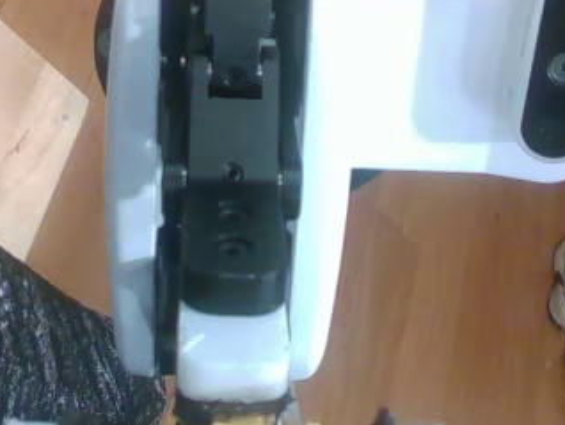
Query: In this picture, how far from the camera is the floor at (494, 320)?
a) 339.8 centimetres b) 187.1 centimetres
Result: a
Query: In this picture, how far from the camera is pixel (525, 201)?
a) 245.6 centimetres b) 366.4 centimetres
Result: b
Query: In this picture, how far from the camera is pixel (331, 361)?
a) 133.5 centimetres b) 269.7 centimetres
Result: b
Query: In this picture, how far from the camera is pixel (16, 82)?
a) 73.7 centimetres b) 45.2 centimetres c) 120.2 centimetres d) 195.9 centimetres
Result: a
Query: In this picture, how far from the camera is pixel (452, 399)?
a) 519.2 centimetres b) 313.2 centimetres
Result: b
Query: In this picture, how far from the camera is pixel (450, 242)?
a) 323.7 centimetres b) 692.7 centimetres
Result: a
